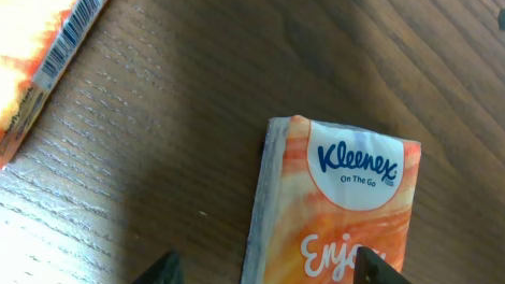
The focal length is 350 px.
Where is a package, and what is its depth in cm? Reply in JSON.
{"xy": [337, 169], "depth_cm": 10.6}
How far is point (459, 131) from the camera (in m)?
0.162
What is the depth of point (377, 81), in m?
0.146
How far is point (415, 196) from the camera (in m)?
0.154
